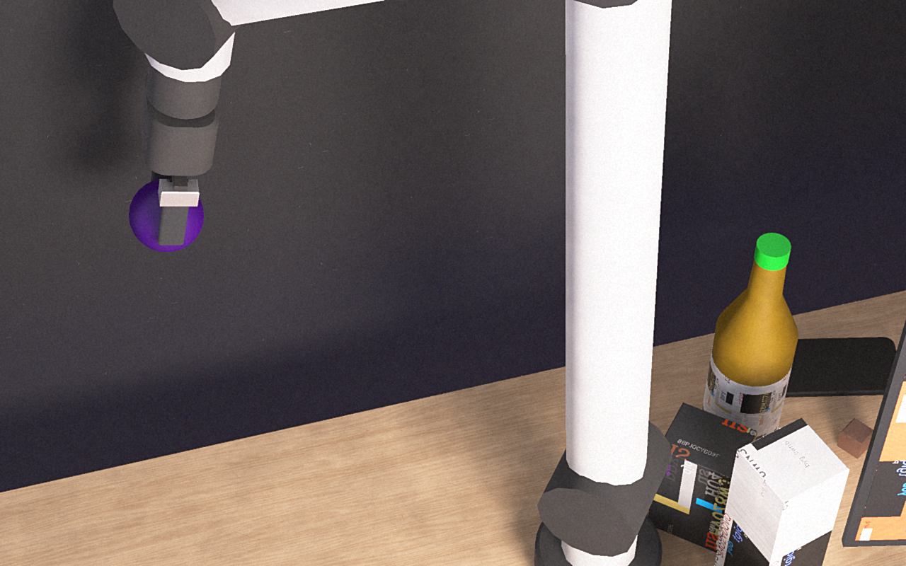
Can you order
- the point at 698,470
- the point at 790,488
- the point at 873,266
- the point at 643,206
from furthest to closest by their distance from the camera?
the point at 873,266 > the point at 698,470 > the point at 790,488 > the point at 643,206

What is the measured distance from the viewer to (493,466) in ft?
5.564

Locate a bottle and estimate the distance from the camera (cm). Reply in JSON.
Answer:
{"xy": [754, 345], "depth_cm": 153.9}

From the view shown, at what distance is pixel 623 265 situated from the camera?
1266mm

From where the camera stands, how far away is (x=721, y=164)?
73.76 inches

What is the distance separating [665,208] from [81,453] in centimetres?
72.1

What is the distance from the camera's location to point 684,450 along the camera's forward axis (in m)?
1.556

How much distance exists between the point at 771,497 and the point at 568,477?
17.4 cm

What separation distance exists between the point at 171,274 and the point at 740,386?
0.601 metres

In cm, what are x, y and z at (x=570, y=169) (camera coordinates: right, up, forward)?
(8.5, 8.2, 122.3)

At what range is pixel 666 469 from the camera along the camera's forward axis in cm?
152.3

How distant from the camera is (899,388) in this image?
4.395 feet

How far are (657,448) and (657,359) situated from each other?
11.58 inches

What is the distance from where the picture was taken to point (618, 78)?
1.135 metres

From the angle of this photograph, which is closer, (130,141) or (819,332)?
(130,141)

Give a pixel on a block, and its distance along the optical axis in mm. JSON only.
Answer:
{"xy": [855, 438], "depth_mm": 1687}

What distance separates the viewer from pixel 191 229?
1.505 m

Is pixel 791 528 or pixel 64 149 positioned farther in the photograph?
pixel 64 149

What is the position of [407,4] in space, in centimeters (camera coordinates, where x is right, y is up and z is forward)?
(-4.3, 26.2, 158.9)
